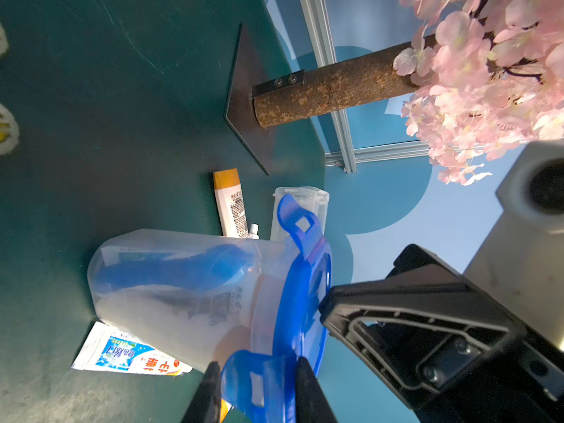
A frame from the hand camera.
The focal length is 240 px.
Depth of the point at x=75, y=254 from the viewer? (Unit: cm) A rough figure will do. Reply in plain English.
The point at x=75, y=254 lies at roughly 14 cm from the camera.
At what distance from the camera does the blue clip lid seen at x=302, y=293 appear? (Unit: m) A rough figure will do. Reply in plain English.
The blue clip lid seen at x=302, y=293 sits 0.10 m from the camera.
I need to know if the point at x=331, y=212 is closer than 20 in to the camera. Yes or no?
no
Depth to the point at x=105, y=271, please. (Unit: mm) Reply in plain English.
Measured from the camera, the point at x=105, y=271 is 134 mm away.
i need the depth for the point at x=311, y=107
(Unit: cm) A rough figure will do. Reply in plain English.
The point at x=311, y=107 sits 34 cm from the camera.
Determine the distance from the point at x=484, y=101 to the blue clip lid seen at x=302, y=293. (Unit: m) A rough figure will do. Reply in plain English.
The distance separating the point at x=484, y=101 and the blue clip lid seen at x=302, y=293 is roughly 0.29 m.
